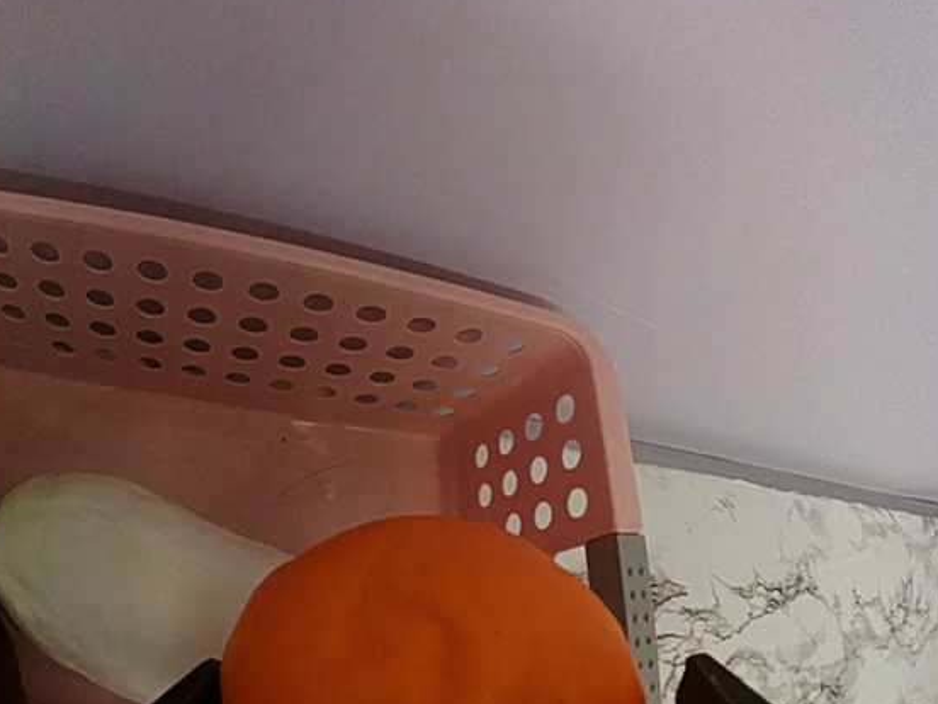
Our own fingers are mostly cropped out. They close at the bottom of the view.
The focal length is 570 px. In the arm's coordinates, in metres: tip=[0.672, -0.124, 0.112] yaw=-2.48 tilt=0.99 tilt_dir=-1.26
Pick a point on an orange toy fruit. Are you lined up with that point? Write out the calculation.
Orange toy fruit: pixel (423, 657)
Where the gripper would land if lowered straight down: (456, 695)
Offset right in the image ≈ -0.016 m
Offset up in the image ≈ 0.007 m
Image right, in the arm's axes = (cos(yaw), sin(yaw)) = (cos(-2.48), sin(-2.48)) = (-0.789, -0.614)
Image up, in the arm's axes = (-sin(yaw), cos(yaw)) = (0.614, -0.789)
Move = offset right × image right + offset up × image up = -0.016 × (-0.789, -0.614) + 0.007 × (0.614, -0.789) = (0.017, 0.004) m
Goal = tip + move = (0.672, -0.124) + (0.017, 0.004) = (0.689, -0.120) m
Length of the move = √(0.017² + 0.004²) = 0.017 m
Lined up (within 0.02 m)? 0.017 < 0.02, so yes
